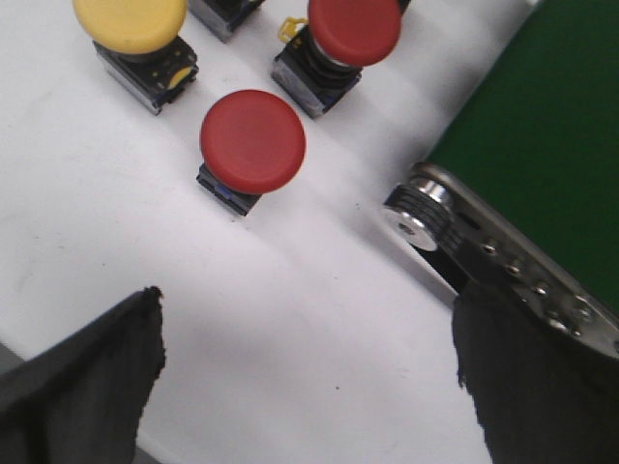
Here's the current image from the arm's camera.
**Question:** For this image, determine the depth of point x=63, y=66. (in millimeters) A rough figure will do.
**Answer:** 231

**Question:** Find the distance between point x=363, y=299 and the camera. (in millimeters) A rough figure will do.
**Answer:** 249

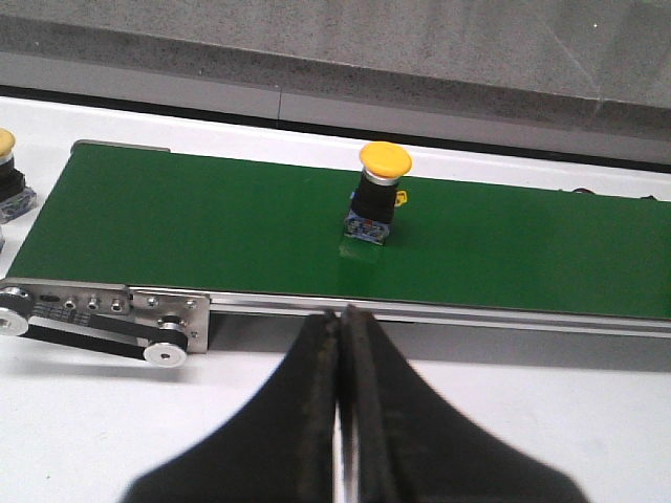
**Question:** For this image, determine the depth of point x=203, y=391. (in millimeters) A rough figure will do.
**Answer:** 367

**Question:** Find the distance between point x=177, y=68 and the camera. (in millimeters) A rough figure will do.
**Answer:** 563

